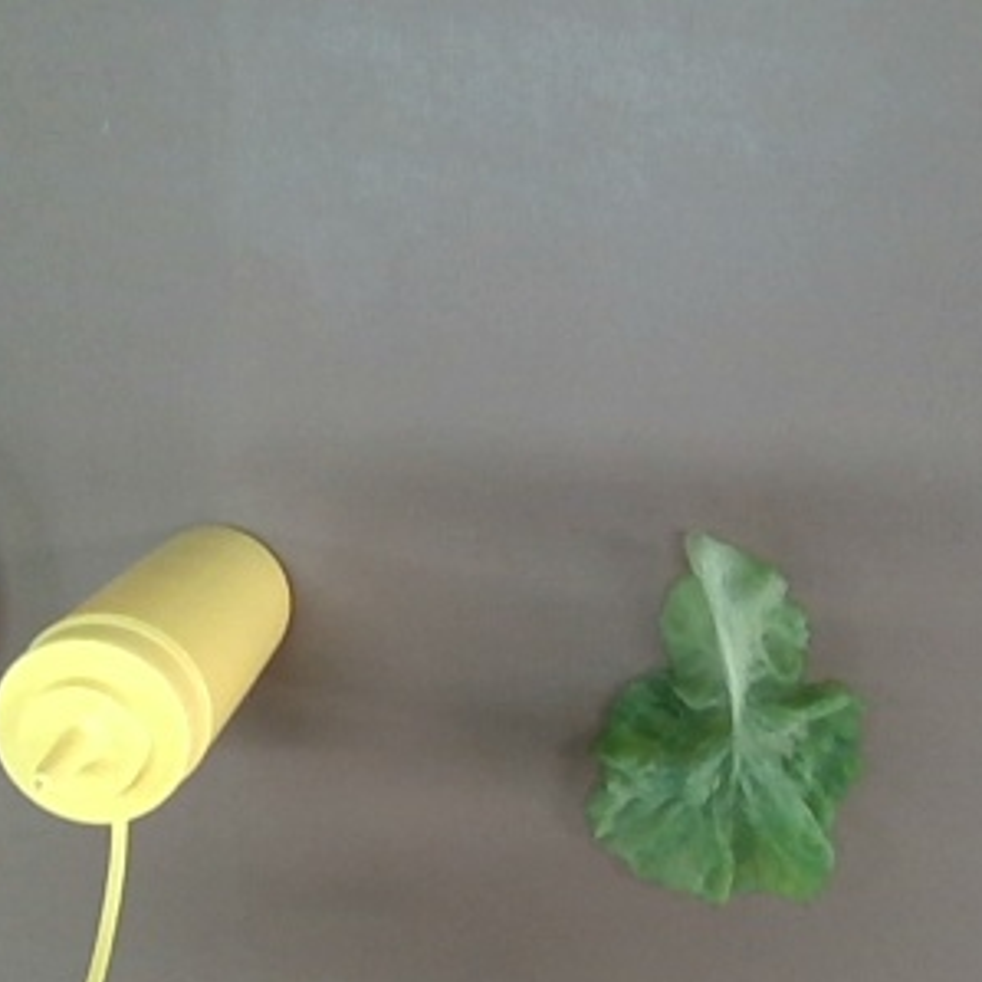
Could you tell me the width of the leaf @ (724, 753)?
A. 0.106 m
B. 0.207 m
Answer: A.
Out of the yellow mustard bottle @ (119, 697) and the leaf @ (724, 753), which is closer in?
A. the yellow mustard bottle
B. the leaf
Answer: A.
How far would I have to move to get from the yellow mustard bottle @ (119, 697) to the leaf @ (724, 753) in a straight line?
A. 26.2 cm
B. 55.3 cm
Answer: A.
